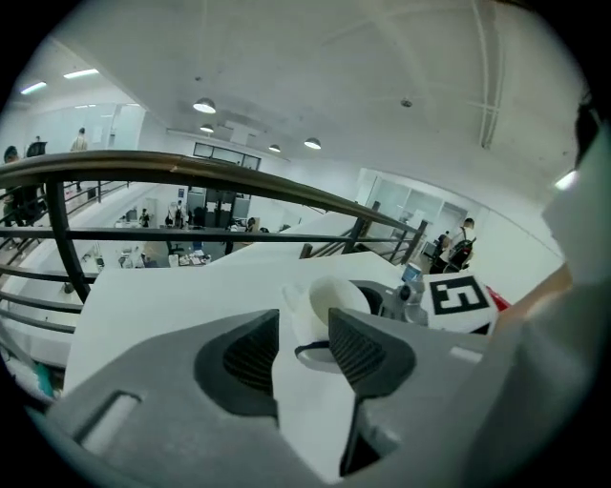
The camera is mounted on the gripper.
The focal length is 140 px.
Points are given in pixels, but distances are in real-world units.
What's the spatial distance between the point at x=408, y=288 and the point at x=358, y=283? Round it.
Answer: 7 cm
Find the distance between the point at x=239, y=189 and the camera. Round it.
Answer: 41 cm
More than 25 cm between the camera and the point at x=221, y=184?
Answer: Yes
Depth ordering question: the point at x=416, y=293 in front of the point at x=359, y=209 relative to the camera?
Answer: Yes
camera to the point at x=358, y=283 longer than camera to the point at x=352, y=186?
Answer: No
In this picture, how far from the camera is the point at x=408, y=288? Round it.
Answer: 14 cm
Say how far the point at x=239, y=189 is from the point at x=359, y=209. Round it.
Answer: 66 cm
